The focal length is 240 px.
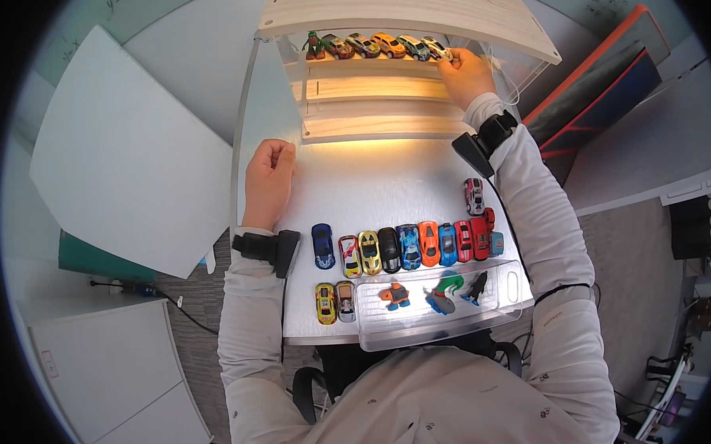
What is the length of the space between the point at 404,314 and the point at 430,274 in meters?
0.077

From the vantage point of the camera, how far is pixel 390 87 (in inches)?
13.81

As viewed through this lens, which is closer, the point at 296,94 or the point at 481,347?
the point at 296,94

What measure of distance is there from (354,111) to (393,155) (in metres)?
0.104

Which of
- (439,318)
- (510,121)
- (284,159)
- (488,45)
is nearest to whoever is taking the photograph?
(510,121)

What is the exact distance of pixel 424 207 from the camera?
38.4 cm

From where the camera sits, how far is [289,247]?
13.44 inches

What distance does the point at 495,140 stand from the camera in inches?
10.18

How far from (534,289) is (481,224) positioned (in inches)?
5.95

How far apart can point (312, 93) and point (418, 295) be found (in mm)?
367

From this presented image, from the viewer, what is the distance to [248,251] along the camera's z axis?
31.6 centimetres

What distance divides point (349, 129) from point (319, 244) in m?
0.196

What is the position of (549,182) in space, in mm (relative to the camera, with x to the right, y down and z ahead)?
(237, -49, 225)

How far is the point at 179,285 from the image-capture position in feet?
3.287

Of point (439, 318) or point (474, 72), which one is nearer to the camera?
point (474, 72)

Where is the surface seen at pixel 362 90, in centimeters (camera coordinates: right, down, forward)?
(0.9, -20.9, 34.7)

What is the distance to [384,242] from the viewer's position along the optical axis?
0.364 metres

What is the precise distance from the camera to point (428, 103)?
1.308 ft

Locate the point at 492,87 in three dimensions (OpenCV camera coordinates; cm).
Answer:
(19.2, -19.4, 26.8)

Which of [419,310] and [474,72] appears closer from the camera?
[474,72]

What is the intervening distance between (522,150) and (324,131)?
304 millimetres

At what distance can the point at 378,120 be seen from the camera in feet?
1.279

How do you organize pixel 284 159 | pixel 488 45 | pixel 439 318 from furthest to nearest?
pixel 488 45
pixel 439 318
pixel 284 159
